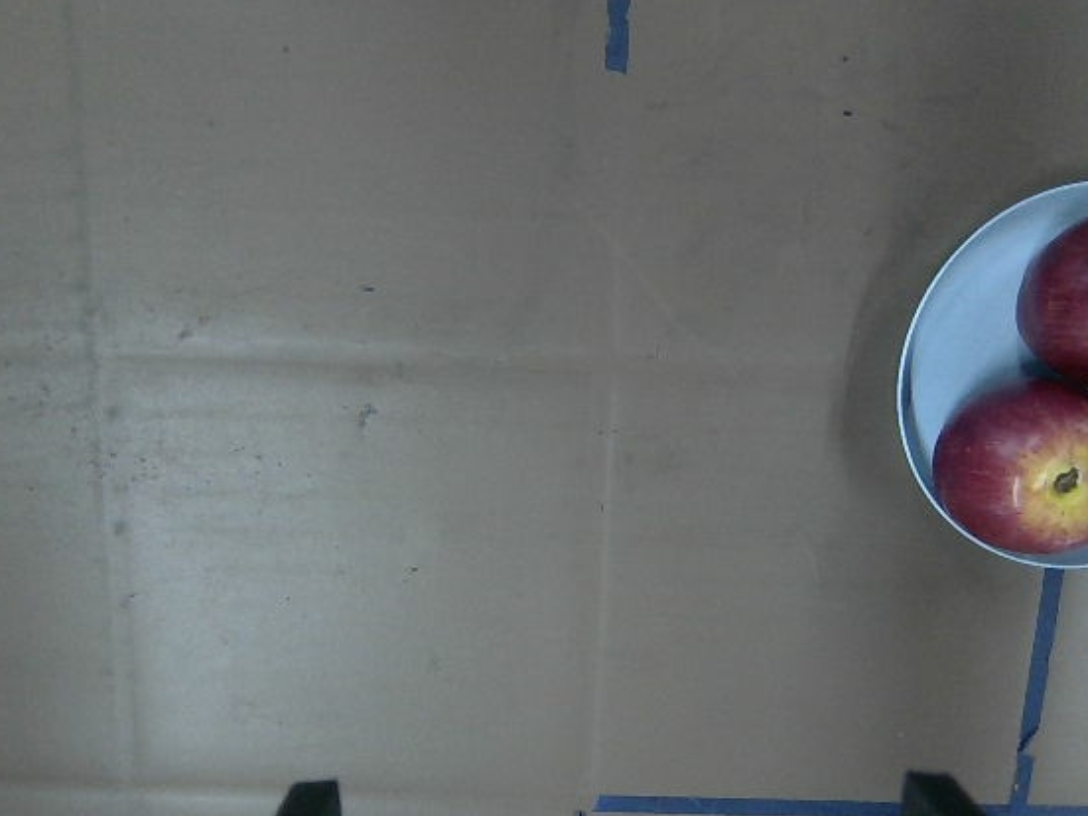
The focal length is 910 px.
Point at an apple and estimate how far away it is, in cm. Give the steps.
Position in the image: (1037, 458)
Opposite edges: (1034, 379), (1034, 552)
Apparent size = 552 − 379 = 173 px
Actual size ≈ 7.7 cm
Depth = focal length × actual size / apparent size = 910 × 7.7 / 173 = 40.5 cm
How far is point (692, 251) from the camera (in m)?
0.438
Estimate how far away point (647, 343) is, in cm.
44.6
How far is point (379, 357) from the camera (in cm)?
44.7
